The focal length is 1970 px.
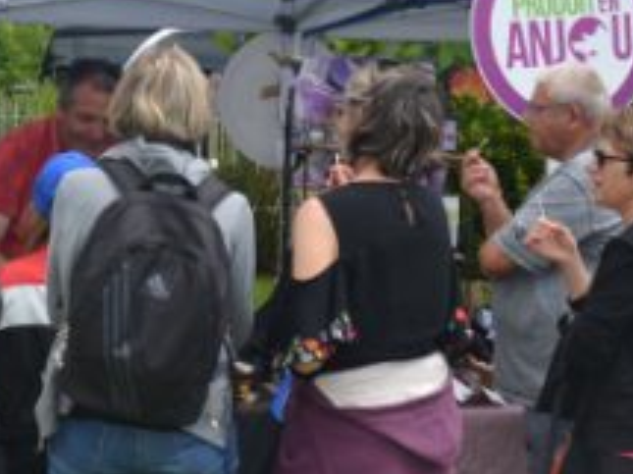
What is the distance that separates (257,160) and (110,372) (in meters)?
3.85

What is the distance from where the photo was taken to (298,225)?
3.69m

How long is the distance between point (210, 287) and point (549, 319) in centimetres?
147

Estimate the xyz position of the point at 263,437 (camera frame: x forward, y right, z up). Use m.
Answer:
(4.96, -0.13, -0.50)

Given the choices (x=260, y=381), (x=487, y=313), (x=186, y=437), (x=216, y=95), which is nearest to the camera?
(x=186, y=437)

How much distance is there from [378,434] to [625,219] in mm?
715

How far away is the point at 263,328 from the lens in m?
3.70

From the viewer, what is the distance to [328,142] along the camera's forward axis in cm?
507

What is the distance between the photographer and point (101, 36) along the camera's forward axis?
790 cm

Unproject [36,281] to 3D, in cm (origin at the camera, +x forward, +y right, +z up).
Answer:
(426, -60, -9)

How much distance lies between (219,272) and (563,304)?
4.79 ft

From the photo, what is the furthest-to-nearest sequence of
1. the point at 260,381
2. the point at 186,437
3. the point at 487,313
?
the point at 487,313
the point at 260,381
the point at 186,437

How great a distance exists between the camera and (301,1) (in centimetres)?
668

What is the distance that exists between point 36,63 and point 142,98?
825 inches

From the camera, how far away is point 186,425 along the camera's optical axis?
11.6 feet

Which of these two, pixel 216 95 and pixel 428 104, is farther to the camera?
pixel 216 95

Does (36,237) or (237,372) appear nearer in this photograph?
(237,372)

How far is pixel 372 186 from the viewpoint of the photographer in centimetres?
371

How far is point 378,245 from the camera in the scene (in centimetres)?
368

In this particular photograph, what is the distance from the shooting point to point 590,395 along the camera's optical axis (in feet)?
12.9

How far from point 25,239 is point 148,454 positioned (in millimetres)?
1513

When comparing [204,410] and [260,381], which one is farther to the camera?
[260,381]

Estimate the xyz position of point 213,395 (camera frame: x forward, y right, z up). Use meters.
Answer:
(3.59, -0.18, -0.29)
